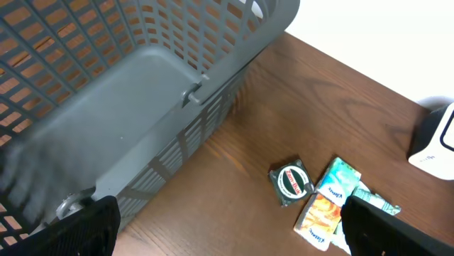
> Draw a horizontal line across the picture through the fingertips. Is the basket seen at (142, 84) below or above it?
Above.
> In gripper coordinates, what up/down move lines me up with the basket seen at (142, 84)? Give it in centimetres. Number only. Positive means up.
-4.8
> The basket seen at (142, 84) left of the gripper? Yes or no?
Yes.
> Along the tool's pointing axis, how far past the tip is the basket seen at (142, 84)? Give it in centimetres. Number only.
36.4
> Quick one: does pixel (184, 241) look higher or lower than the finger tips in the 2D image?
Lower.
